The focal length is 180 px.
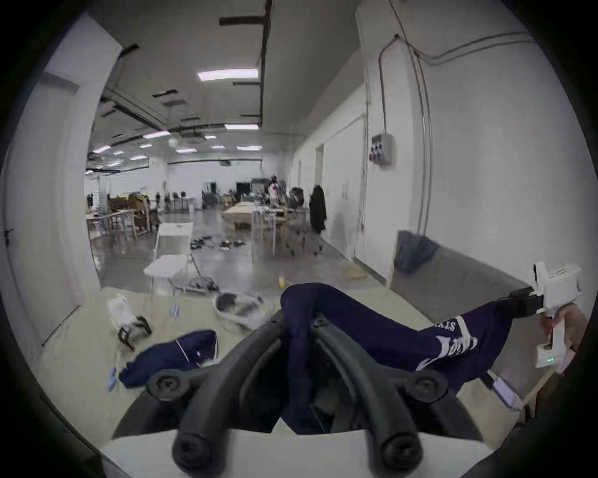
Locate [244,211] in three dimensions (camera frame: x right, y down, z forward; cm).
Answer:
(-146.9, -76.1, 454.7)

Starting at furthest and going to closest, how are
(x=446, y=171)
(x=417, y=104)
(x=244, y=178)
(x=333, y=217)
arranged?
(x=244, y=178), (x=333, y=217), (x=446, y=171), (x=417, y=104)

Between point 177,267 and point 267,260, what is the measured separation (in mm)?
1578

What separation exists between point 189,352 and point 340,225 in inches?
123.20

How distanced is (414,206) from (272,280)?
1858 millimetres

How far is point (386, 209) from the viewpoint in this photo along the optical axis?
6.544 feet

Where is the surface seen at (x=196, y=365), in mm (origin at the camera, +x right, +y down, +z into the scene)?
(-326, 399, 406)

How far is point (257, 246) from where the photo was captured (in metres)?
3.368

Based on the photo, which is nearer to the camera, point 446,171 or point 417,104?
point 417,104

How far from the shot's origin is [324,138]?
3941mm

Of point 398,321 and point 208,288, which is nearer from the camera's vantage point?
point 398,321

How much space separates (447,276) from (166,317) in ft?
4.371

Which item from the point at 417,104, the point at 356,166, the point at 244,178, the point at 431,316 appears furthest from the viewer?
the point at 244,178

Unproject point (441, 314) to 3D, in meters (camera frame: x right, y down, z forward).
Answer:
(0.699, 0.369, 0.640)

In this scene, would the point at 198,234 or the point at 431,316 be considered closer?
the point at 431,316

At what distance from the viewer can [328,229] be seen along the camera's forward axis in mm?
3845

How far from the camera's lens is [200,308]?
0.747 meters

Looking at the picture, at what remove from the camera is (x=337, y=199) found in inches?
132.77

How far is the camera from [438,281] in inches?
27.05

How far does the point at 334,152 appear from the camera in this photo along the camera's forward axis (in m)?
3.437

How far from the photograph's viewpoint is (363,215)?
2.496m

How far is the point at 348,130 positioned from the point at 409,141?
1606 mm

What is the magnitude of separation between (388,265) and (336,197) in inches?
75.38
